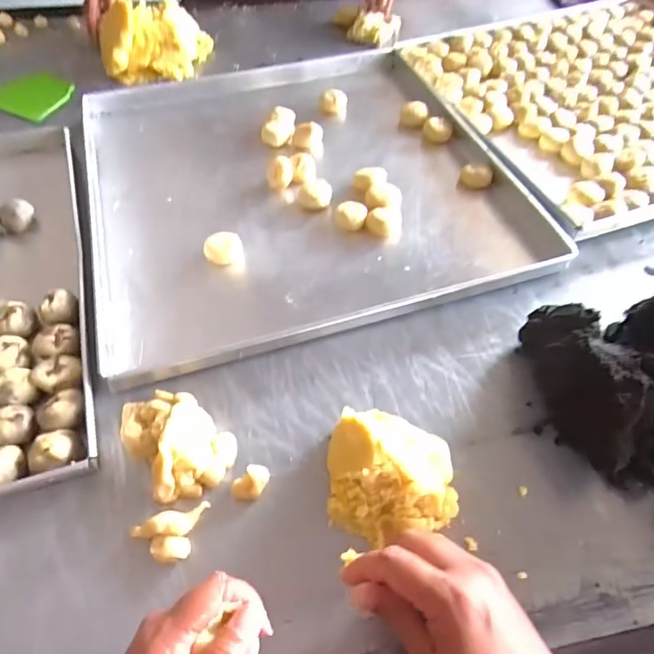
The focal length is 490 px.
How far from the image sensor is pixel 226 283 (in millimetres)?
548

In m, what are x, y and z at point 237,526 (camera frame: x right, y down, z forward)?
(-0.073, 0.162, 0.399)

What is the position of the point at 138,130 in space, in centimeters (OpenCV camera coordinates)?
(-27.2, -28.4, 71.0)

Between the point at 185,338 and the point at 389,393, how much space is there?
0.213m

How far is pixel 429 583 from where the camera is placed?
0.967 ft

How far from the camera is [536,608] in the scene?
1.190ft

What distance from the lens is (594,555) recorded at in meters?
0.376

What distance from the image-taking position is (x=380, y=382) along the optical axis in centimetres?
47.8

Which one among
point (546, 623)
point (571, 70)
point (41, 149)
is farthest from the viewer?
point (571, 70)

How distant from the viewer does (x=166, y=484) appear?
395mm

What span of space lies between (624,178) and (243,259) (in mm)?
474

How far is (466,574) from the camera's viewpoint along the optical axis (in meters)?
0.302

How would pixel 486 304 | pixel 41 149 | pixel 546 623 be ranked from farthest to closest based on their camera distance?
pixel 41 149, pixel 486 304, pixel 546 623

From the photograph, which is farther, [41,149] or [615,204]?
[41,149]

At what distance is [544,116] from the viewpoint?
70.6 centimetres

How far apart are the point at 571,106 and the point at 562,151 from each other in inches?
4.30

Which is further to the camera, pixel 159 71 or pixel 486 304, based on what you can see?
pixel 159 71

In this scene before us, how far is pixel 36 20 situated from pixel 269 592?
1.032 meters

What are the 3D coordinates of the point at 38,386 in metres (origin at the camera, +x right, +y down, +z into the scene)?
(-0.260, 0.054, 0.443)

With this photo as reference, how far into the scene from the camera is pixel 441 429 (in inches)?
17.67

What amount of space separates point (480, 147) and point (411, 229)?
16.4 centimetres

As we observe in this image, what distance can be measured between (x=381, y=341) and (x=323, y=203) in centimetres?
20.8

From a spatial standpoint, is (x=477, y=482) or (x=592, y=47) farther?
(x=592, y=47)
